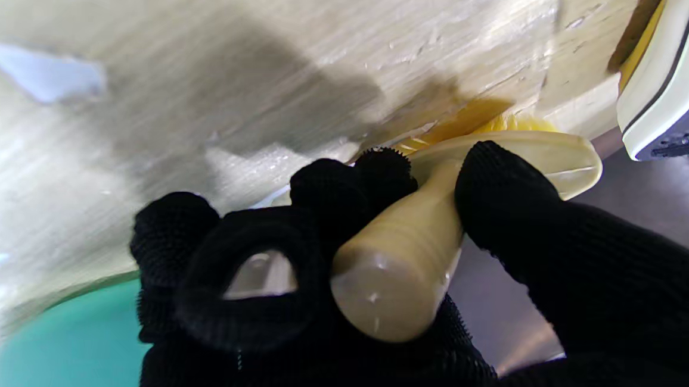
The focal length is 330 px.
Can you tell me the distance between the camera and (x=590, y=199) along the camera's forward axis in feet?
1.43

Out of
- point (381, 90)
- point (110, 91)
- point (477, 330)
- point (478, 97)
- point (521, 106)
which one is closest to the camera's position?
point (110, 91)

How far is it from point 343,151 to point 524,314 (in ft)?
1.41

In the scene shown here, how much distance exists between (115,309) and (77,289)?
1.9cm

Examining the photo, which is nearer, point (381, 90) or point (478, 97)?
point (381, 90)

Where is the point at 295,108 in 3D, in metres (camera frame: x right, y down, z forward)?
(-0.013, -0.024, 0.090)

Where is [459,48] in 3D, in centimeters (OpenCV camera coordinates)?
(3.5, -4.5, 9.9)

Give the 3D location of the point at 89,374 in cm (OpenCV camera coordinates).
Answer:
(-9.5, 6.7, 12.1)

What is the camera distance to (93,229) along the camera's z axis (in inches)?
3.96

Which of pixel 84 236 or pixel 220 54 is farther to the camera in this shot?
pixel 84 236

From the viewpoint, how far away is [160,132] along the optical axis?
0.08m

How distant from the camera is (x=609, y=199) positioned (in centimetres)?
42.8

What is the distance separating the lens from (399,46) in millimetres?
85

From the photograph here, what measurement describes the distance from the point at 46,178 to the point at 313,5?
0.07m

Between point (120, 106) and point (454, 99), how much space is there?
0.367ft

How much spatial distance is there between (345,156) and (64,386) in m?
0.14

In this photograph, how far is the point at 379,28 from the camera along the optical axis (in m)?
0.08

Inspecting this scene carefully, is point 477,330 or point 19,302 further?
point 477,330

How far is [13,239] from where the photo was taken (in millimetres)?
87

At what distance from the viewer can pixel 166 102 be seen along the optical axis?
0.07m

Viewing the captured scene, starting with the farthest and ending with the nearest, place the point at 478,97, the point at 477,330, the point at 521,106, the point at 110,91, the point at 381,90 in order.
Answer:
1. the point at 477,330
2. the point at 521,106
3. the point at 478,97
4. the point at 381,90
5. the point at 110,91

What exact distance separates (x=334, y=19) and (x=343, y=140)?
5.5 cm

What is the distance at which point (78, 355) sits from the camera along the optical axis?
0.404 feet
